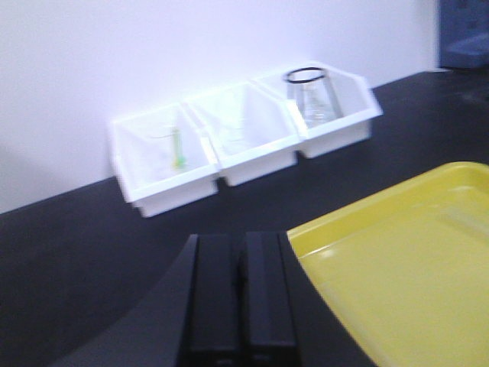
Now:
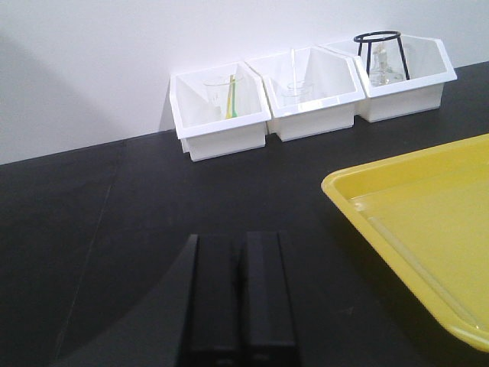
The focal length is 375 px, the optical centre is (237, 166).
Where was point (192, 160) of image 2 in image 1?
[146, 216]
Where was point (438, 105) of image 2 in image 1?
[367, 136]
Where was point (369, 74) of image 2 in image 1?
[302, 112]
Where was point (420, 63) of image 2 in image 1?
[347, 98]
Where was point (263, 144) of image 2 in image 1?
[214, 192]
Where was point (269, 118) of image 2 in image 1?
[216, 170]
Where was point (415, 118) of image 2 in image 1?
[347, 152]
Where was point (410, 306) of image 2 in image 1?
out of view
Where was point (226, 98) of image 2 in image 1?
[171, 143]
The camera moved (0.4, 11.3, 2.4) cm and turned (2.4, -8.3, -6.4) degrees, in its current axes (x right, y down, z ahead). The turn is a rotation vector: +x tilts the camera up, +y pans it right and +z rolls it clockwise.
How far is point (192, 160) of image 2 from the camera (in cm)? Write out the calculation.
Same point in image 1: (146, 216)
Lens distortion: small
With the camera's turn undone = (146, 216) rotated by (-2.4, 8.3, 6.4) degrees = (196, 223)
Parallax in y = 223 - 160 = 63 px
Pixels from centre = 223 - 166 = 57 px
Depth = (focal length · move down - pixels from centre · move ahead) / parallax = (375 · 11.3 - 57 · 2.4) / 63 = (4237.5 - 136.8) / 63 = 4100.7 / 63 = 65.1 cm
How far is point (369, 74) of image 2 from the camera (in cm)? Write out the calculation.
Same point in image 1: (302, 112)
Lens distortion: small
With the camera's turn undone = (302, 112) rotated by (-2.4, 8.3, 6.4) degrees = (364, 137)
Parallax in y = 137 - 74 = 63 px
Pixels from centre = 137 - 166 = -29 px
Depth = (focal length · move down - pixels from centre · move ahead) / parallax = (375 · 11.3 - (-29) · 2.4) / 63 = (4237.5 - (-69.6)) / 63 = 4307.1 / 63 = 68.4 cm
